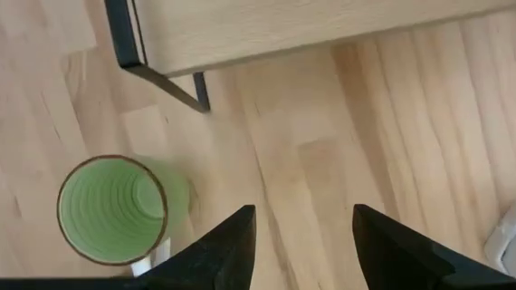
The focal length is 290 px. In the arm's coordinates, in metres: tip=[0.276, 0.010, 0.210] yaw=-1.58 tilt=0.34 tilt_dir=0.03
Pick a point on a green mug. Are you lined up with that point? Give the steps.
Green mug: pixel (104, 221)
Where the gripper would land: (292, 176)
Offset right in the image ~ -0.160 m
Offset up in the image ~ -0.032 m
Image right, in the arm's axes = (cos(yaw), sin(yaw)) = (cos(-1.58), sin(-1.58)) = (-0.009, -1.000)
Image up, in the arm's axes = (-sin(yaw), cos(yaw)) = (1.000, -0.009)
Move = offset right * image right + offset up * image up = -0.160 * (-0.009, -1.000) + (-0.032) * (1.000, -0.009) = (-0.031, 0.160) m
New position = tip + move = (0.276, 0.010) + (-0.031, 0.160) = (0.245, 0.170) m
Distance to move = sqrt((-0.031)**2 + 0.160**2) = 0.163 m
Lined up (within 0.02 m)? 0.163 >= 0.02, so no
